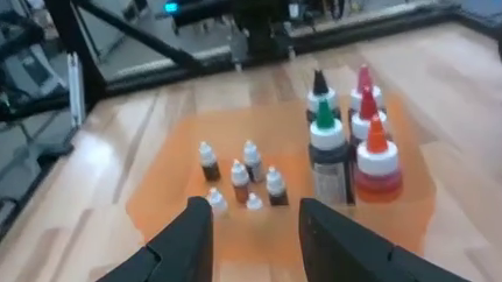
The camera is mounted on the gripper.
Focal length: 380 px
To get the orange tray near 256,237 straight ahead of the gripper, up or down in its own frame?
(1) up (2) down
(2)
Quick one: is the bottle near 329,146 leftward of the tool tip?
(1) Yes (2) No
(2)
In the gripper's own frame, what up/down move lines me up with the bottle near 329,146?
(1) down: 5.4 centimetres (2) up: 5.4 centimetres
(1)
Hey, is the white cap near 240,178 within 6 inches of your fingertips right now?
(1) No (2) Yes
(1)
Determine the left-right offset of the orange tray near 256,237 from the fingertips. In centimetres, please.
Right: 2.0 centimetres.
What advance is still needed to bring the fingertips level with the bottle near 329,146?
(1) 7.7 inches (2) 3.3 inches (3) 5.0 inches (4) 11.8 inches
(1)
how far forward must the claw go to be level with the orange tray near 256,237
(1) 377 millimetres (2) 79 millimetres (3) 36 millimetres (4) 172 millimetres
(4)
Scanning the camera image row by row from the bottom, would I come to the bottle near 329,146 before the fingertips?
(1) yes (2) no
(2)
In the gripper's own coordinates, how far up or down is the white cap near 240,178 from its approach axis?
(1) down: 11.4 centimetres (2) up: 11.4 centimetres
(1)
